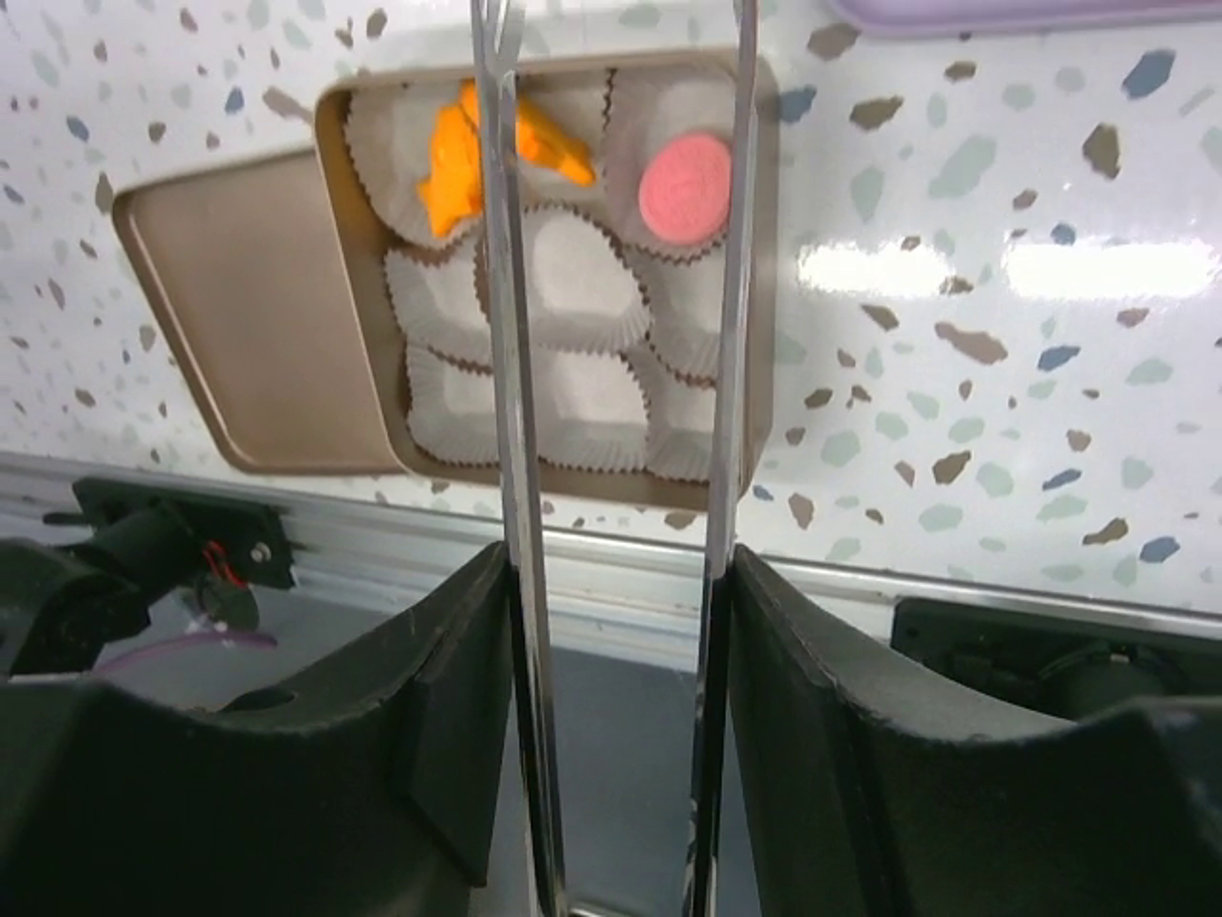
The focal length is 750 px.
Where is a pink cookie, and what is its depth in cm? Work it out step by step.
Pixel: (684, 182)
Endpoints: (684, 136), (684, 245)
Apparent span = 245 - 136 = 109 px
Physical span ≈ 4.3 cm
Depth = focal length · physical span / apparent span = 750 · 4.3 / 109 = 29.6 cm
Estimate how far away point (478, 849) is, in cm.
10.6
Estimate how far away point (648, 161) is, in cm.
31.2
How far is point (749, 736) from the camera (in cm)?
11.4
